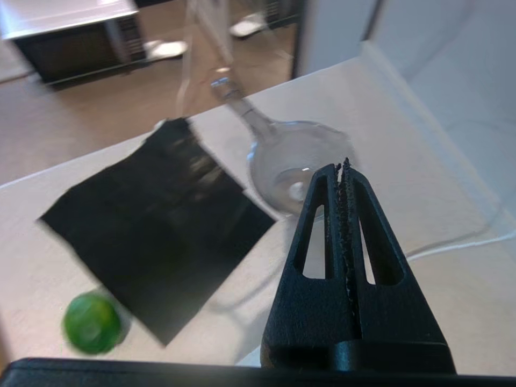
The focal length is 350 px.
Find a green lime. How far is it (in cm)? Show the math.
Location: (92, 323)
Endpoints: (78, 295), (104, 351)
Size in pixels = sqrt((104 - 78)^2 + (351 - 295)^2) = 62 px
Actual size: about 7.8 cm
Depth = focal length * actual size / size in pixels = 350 * 7.8 / 62 = 44.0 cm
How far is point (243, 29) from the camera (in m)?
1.791
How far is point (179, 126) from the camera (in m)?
0.585
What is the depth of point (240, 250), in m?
0.551
